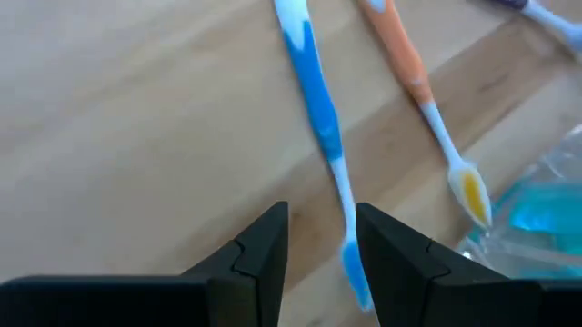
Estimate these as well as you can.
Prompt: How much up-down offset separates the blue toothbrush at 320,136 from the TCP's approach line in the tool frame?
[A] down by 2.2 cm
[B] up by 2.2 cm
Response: [B]

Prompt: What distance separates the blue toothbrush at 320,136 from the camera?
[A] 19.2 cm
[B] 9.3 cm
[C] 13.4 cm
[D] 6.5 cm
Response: [C]

